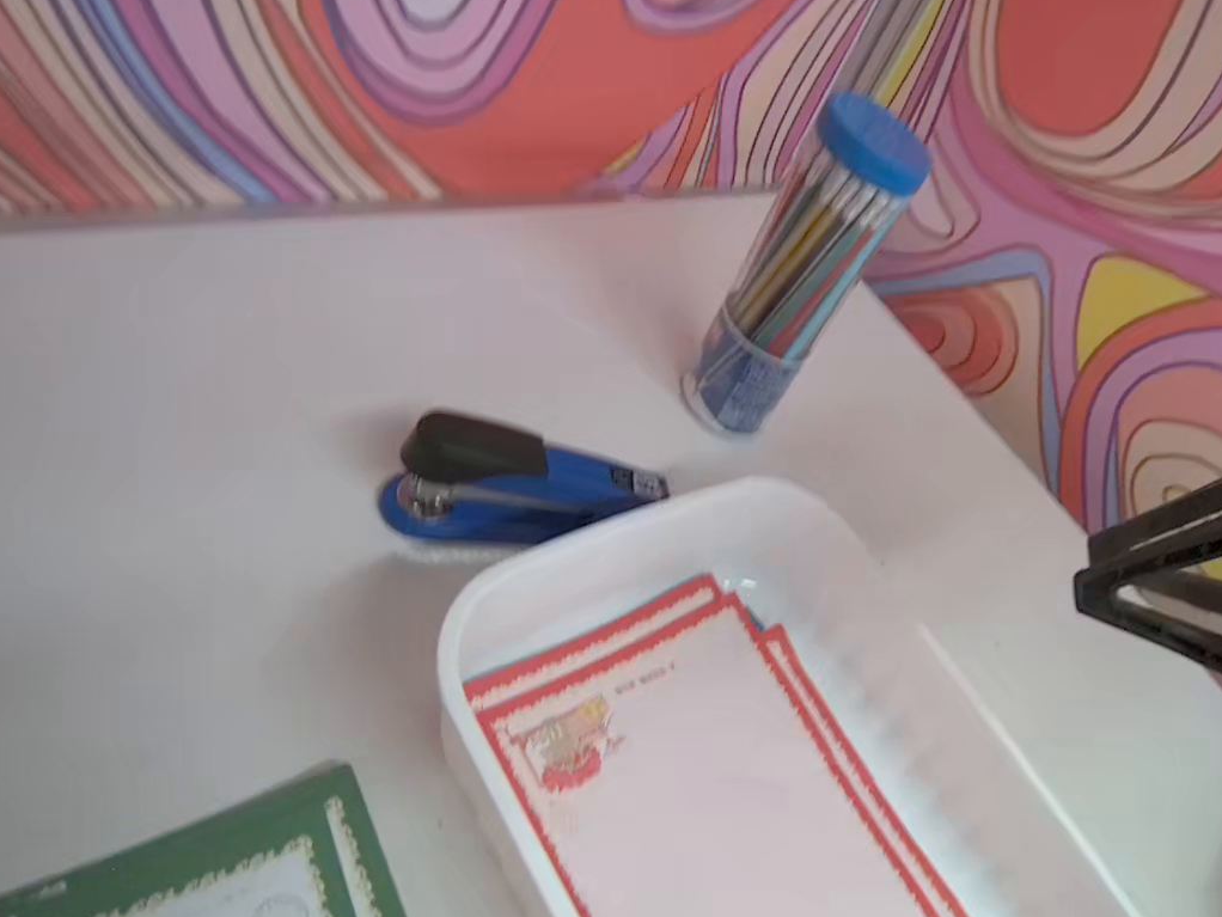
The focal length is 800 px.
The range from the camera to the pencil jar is 44.4 cm.
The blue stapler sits 40.2 cm from the camera.
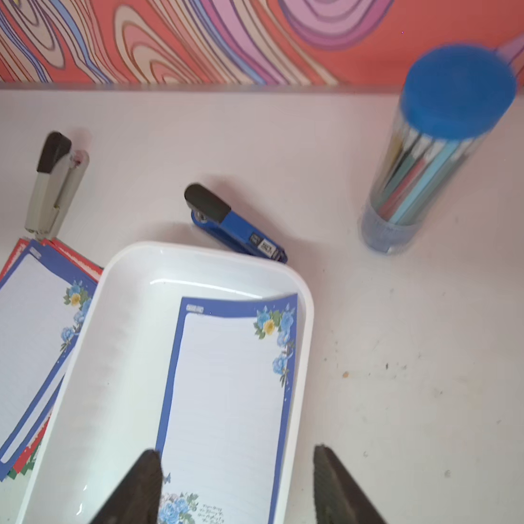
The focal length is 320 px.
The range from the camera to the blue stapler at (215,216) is 40.3 cm.
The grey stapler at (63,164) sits 49.5 cm from the camera.
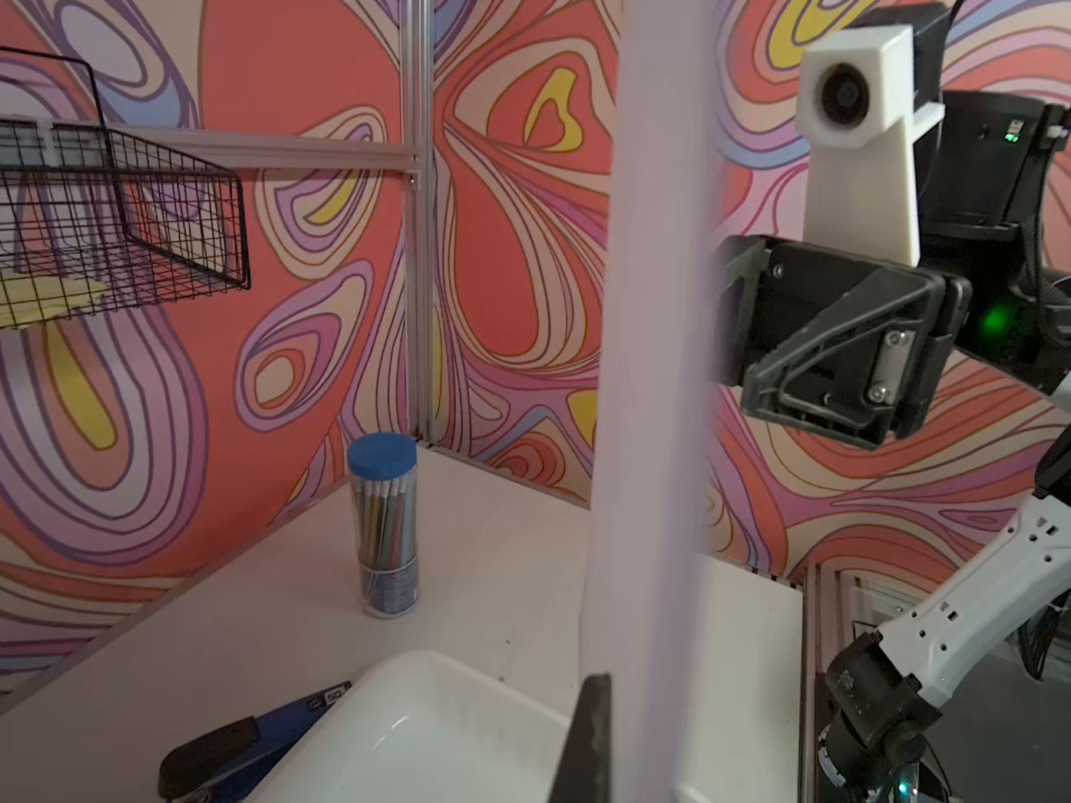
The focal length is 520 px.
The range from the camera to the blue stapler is 41.1 cm.
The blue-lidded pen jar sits 53.7 cm from the camera.
